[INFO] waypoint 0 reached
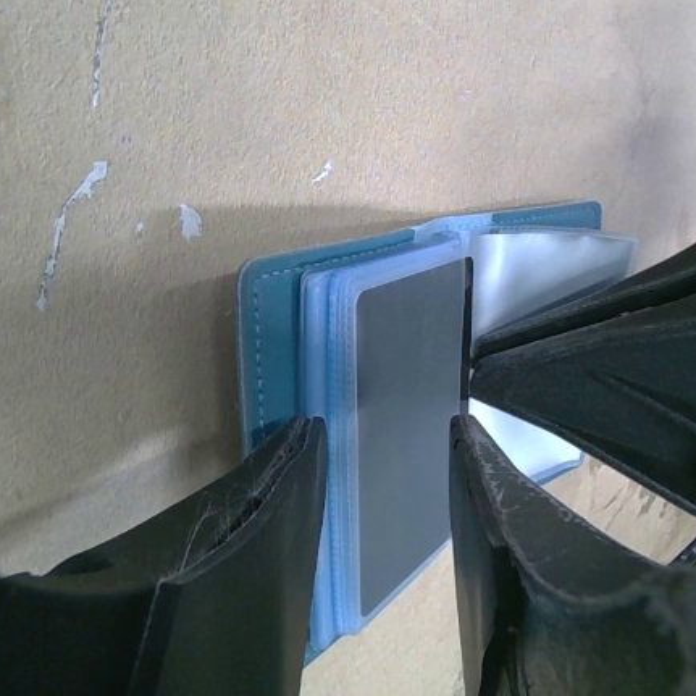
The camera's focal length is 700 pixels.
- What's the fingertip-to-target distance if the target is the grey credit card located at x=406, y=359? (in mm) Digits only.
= 35
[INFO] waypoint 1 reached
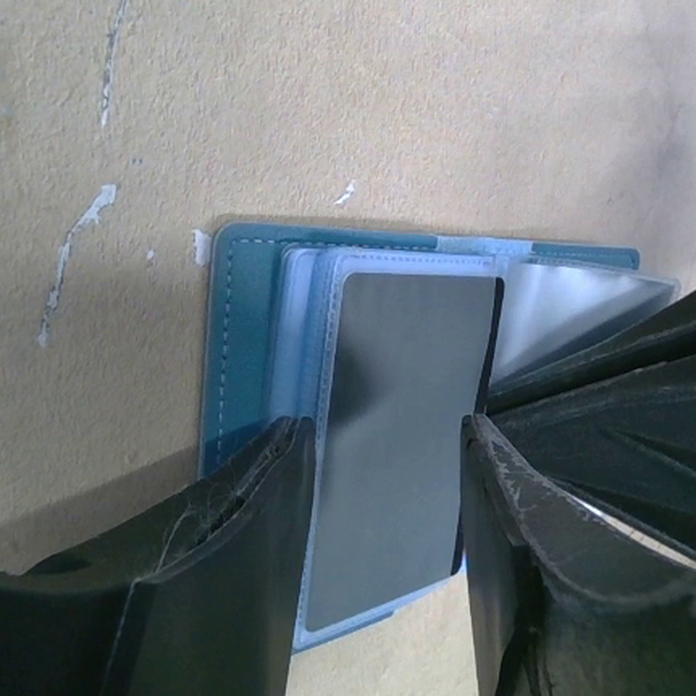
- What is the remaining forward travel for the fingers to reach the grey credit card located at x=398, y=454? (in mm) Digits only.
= 9
